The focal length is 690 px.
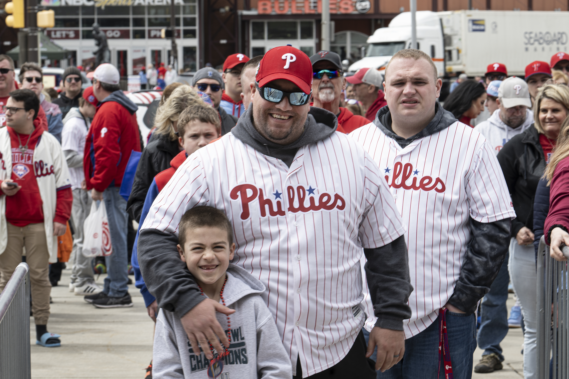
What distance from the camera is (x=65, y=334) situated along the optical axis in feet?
21.2

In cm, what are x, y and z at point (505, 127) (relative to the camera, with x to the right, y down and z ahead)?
(205, -58, 637)

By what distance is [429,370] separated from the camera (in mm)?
3266

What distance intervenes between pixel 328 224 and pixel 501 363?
12.0 ft

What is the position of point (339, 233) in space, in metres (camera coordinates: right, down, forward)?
(0.21, 0.17, 2.62)

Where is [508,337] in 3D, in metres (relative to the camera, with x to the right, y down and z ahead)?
(2.11, 1.40, 6.47)

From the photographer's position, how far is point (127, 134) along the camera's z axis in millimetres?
7238

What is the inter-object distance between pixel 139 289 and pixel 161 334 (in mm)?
1969

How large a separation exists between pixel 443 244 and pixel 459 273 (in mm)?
175

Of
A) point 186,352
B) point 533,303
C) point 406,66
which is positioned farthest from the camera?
point 533,303

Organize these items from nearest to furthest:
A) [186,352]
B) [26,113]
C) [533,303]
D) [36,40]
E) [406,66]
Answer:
[186,352] → [406,66] → [533,303] → [26,113] → [36,40]

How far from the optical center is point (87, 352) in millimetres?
5953

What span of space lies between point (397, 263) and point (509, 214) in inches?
30.7

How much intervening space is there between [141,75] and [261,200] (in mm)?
34429

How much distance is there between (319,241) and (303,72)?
646 millimetres

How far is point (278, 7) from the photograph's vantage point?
1613 inches

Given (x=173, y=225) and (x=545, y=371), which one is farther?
(x=545, y=371)

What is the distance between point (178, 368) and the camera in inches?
97.3

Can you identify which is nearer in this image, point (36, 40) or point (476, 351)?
point (476, 351)

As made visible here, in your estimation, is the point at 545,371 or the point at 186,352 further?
the point at 545,371

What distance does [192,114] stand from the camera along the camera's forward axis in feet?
13.4

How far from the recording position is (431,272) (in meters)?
3.24

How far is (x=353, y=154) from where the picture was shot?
8.98 feet
